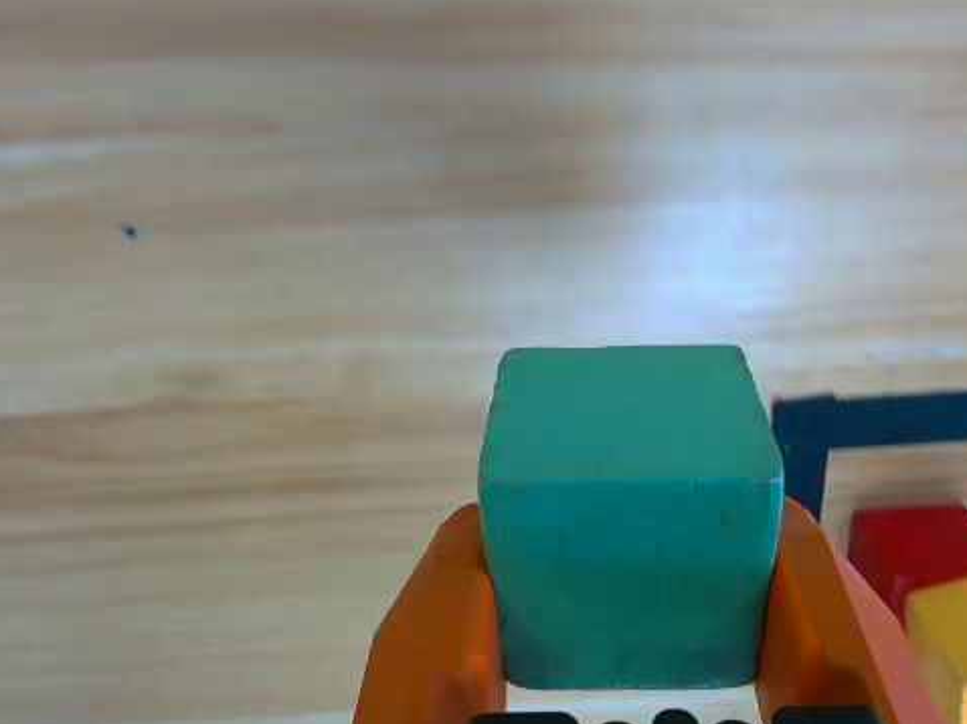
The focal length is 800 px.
Question: I need the width of the green cube at (630, 462).
Answer: 3.9 cm

Question: the depth at the green cube at (630, 462)?
Answer: 10.5 cm

